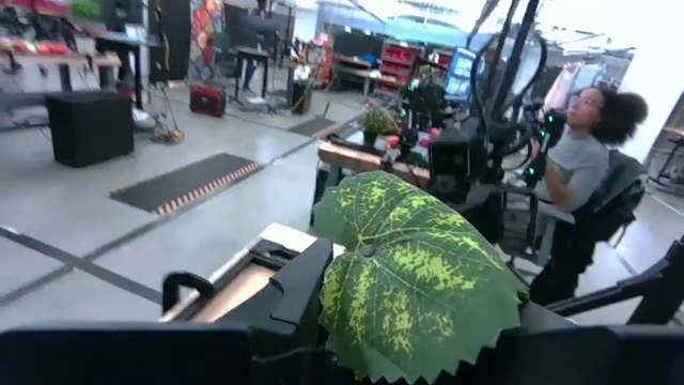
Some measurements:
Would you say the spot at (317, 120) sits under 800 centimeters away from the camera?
Yes
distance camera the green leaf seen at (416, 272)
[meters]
About 0.071 meters
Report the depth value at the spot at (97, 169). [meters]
About 2.866 meters
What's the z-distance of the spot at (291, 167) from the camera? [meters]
About 3.704 meters
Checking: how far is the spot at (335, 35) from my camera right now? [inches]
About 202.0 inches
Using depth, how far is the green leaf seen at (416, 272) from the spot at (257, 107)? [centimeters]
About 566.1 centimeters
